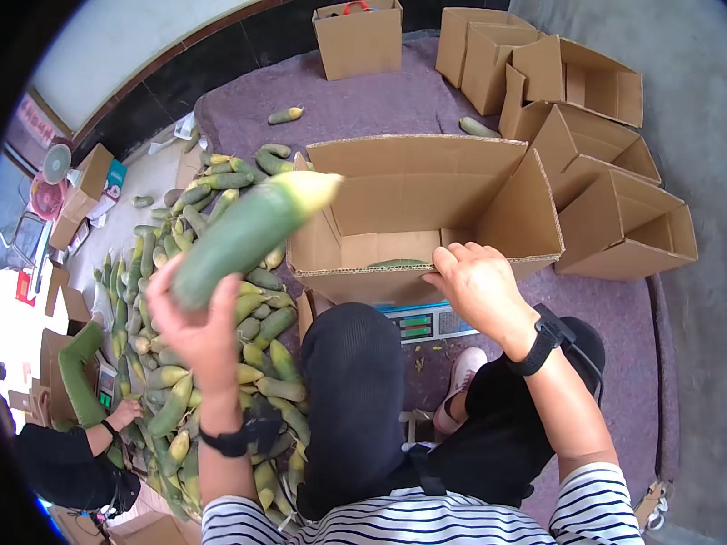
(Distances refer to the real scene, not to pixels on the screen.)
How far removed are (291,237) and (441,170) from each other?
268mm

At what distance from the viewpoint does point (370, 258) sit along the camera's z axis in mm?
657

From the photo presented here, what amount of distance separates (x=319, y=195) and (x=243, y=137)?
1.016 metres

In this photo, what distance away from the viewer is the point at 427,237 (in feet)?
2.182

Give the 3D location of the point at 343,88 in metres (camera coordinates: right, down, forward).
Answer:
(-0.115, -0.789, 1.013)

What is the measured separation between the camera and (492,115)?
0.869m

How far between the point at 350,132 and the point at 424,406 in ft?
3.061

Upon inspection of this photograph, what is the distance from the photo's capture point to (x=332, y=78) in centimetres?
103.7

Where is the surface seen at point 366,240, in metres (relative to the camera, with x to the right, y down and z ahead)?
(0.008, -0.077, 0.662)

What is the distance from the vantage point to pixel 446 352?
689 millimetres

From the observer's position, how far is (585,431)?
202mm

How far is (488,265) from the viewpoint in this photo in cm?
26.4

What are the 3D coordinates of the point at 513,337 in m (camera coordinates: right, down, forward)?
(0.145, 0.064, 0.239)

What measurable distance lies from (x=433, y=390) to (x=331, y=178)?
0.601 meters

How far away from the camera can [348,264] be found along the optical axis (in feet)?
2.186

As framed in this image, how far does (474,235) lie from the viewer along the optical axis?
63.6cm
